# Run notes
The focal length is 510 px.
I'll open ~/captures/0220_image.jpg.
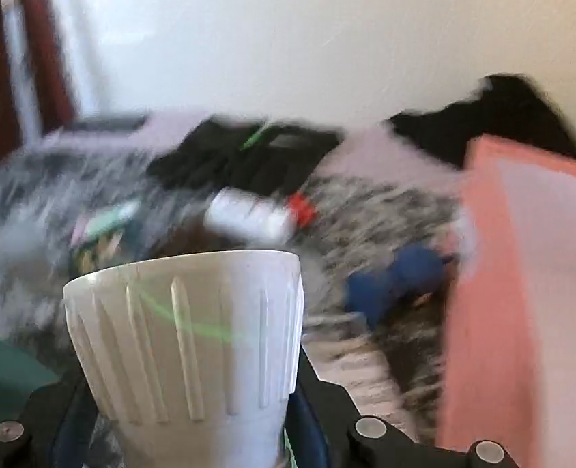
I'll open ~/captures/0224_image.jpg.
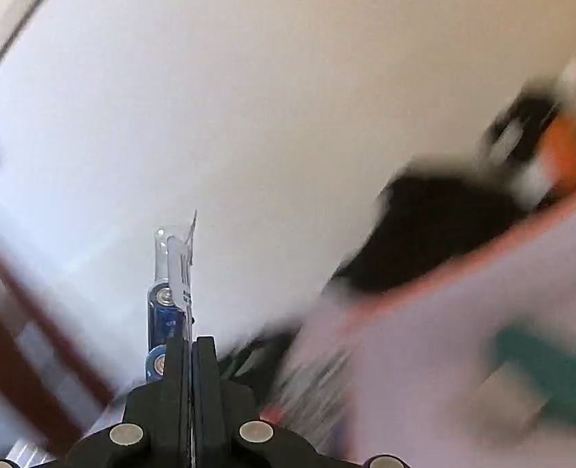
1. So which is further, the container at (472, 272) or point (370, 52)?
point (370, 52)
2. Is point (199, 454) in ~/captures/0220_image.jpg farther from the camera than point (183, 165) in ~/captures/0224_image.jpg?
Nope
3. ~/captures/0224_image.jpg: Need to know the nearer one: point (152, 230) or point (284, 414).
point (284, 414)
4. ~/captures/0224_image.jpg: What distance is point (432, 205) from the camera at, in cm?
71
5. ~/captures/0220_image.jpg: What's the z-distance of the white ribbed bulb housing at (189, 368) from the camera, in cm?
7
